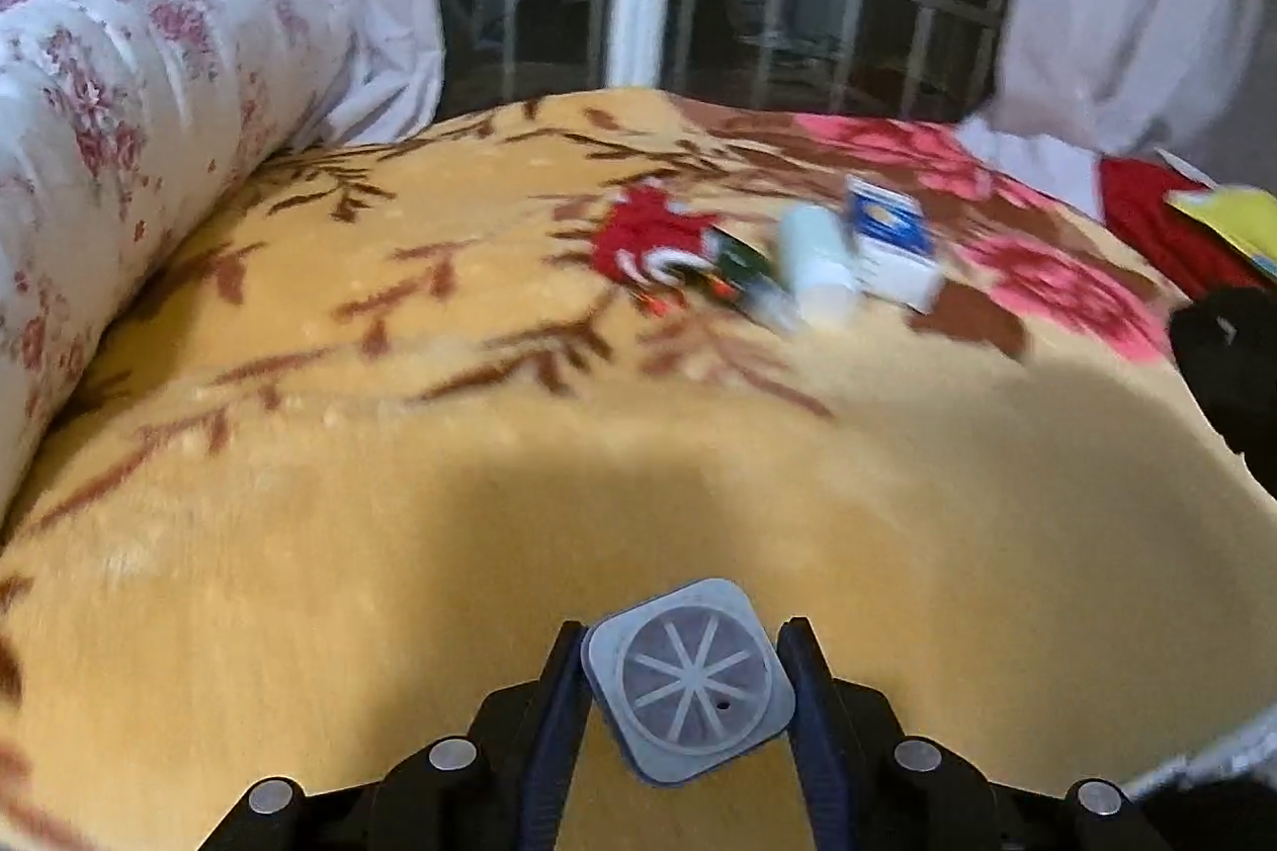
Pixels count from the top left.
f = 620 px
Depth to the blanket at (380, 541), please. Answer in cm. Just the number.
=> 15.6
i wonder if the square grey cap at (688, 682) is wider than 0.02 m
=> Yep
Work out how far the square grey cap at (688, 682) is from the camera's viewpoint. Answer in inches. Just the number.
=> 3.9
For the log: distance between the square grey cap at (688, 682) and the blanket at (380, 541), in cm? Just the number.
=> 10.4
